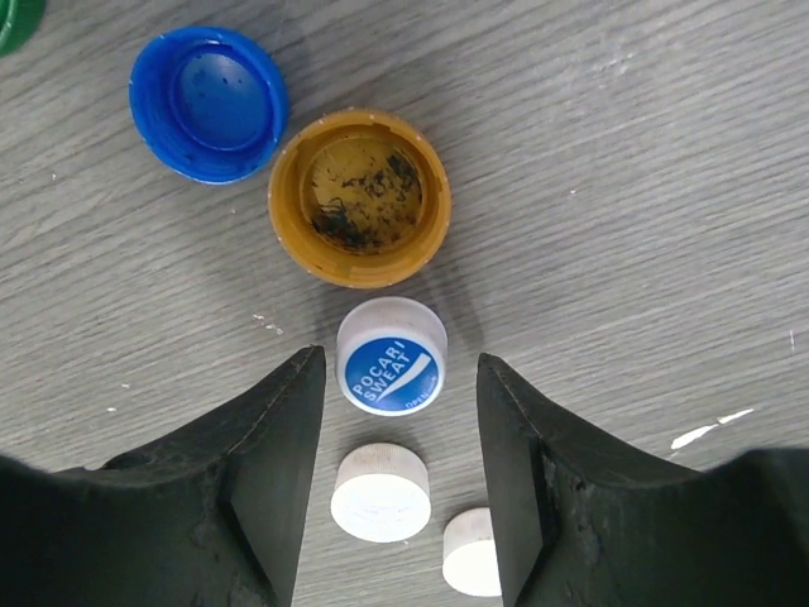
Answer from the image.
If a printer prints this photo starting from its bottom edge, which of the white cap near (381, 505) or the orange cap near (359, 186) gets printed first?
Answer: The white cap.
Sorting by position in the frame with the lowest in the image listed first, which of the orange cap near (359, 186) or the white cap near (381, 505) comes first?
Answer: The white cap.
